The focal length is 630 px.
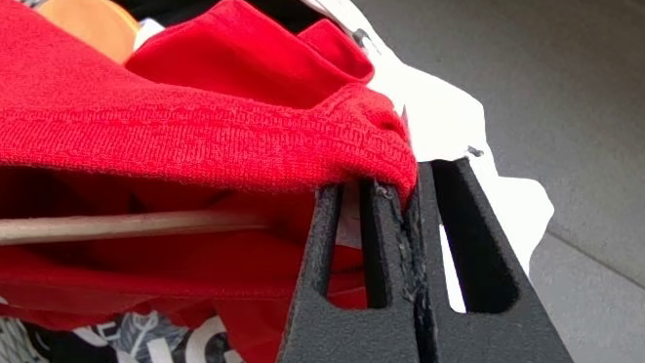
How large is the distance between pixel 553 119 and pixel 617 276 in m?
0.169

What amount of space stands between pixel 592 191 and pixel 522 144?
83 millimetres

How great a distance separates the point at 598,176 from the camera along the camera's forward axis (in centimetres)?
62.8

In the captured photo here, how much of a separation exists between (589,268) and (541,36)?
0.787 ft

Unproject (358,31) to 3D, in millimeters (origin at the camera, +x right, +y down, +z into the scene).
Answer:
(18, -77, 321)

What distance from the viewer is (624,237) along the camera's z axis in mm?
627

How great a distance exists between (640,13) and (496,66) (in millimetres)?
148

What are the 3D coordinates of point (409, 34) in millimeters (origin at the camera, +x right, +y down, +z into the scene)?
(91, -157, 662)

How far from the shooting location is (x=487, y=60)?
64.5 centimetres

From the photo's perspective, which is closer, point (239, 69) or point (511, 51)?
point (239, 69)

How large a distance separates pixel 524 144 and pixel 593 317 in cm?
18.5

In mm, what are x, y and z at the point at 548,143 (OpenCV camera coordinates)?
(230, -39, 637)

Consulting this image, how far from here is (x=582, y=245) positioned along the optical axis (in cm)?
63.8

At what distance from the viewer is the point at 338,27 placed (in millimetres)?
325

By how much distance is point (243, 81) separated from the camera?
0.970 feet

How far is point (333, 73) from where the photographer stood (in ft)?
0.920

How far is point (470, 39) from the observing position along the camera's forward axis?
0.647 meters

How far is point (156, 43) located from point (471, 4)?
0.431m

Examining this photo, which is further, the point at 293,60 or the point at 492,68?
the point at 492,68

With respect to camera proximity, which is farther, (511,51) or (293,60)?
(511,51)

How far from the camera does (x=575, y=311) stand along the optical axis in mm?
632
